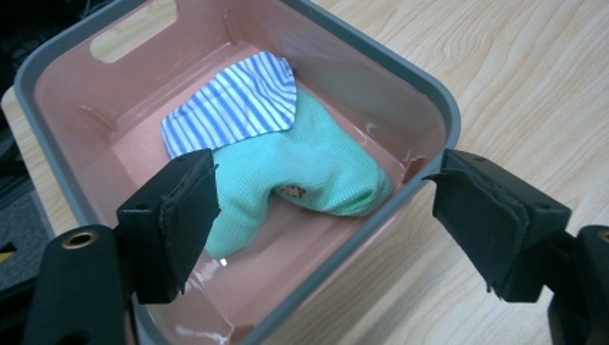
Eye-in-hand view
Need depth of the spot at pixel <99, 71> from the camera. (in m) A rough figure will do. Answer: 0.27 meters.
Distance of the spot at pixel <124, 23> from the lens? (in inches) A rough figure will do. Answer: 10 inches.
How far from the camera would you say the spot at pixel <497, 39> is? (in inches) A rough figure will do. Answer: 11 inches.
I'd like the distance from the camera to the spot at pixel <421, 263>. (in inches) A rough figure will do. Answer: 8 inches.
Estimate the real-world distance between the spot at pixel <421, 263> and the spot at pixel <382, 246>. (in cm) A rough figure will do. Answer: 3 centimeters.
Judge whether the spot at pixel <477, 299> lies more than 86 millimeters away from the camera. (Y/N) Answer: Y.
